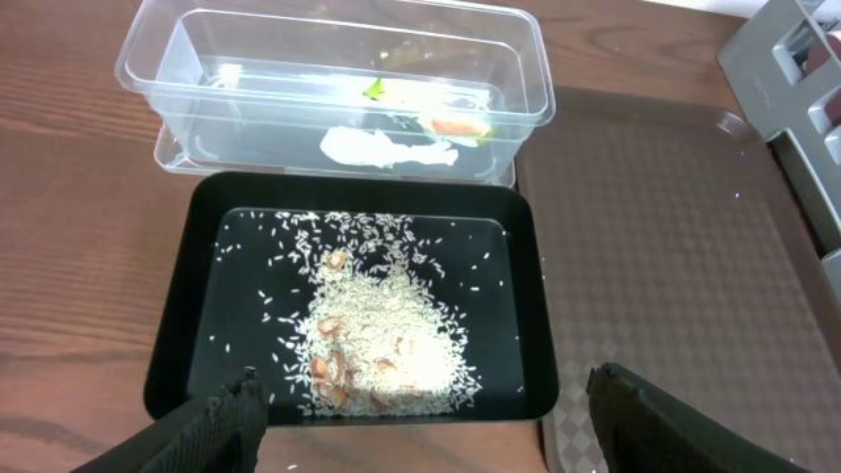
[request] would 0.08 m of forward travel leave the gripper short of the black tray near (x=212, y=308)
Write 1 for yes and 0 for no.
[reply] 1
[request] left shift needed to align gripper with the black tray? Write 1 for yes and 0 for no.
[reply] 1
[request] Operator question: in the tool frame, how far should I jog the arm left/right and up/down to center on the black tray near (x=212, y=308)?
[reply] 0.161 m left / 0.119 m down
